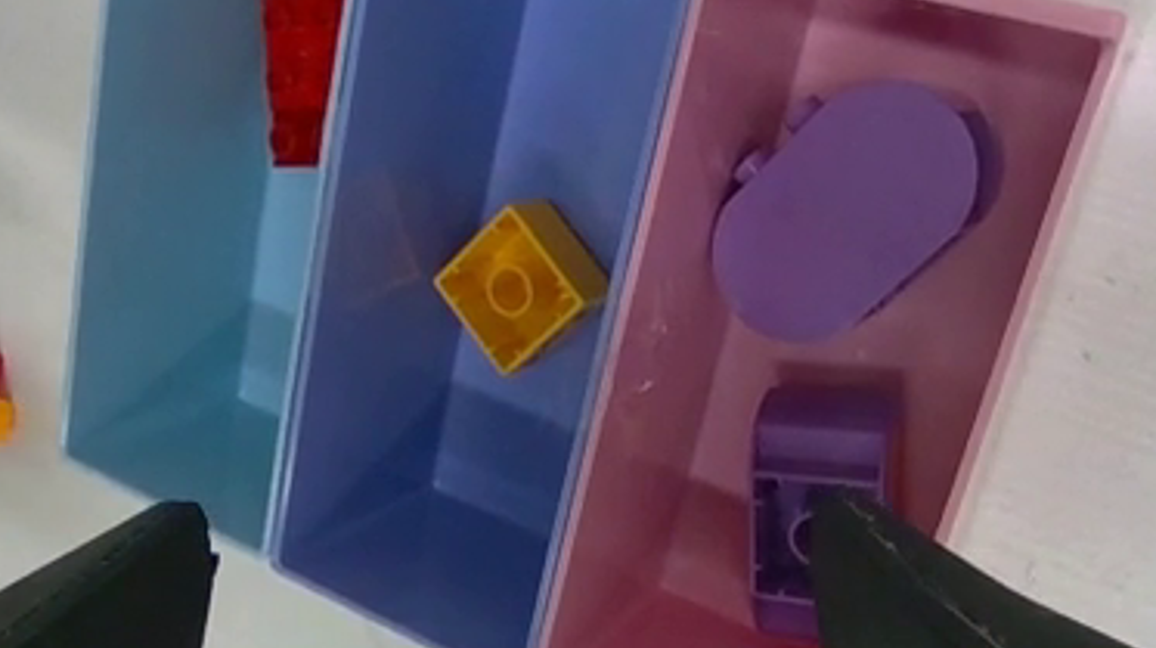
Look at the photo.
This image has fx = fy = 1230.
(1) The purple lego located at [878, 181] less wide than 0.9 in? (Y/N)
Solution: N
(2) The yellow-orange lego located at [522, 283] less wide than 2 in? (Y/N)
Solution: Y
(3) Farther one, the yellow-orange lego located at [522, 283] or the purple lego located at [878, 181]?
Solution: My answer is the yellow-orange lego.
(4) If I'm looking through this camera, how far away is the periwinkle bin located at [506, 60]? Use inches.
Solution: 12.5 in or so.
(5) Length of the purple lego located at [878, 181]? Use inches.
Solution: It comes to about 2.5 in.
